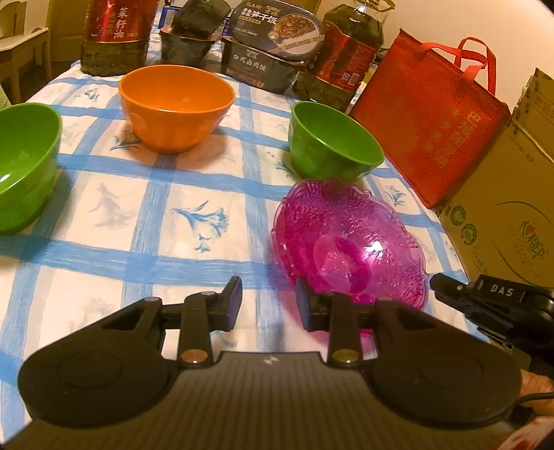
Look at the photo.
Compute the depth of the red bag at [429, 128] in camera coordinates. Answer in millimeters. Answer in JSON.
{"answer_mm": 430}

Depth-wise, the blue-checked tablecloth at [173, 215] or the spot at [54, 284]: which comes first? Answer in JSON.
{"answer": "spot at [54, 284]"}

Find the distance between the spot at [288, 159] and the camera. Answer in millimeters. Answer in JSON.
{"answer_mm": 378}

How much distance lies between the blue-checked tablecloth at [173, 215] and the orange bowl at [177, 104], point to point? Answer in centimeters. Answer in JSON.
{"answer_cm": 18.9}

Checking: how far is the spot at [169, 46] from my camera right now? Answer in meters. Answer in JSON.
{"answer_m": 0.419}

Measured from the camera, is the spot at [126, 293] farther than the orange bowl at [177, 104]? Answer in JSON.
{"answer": false}

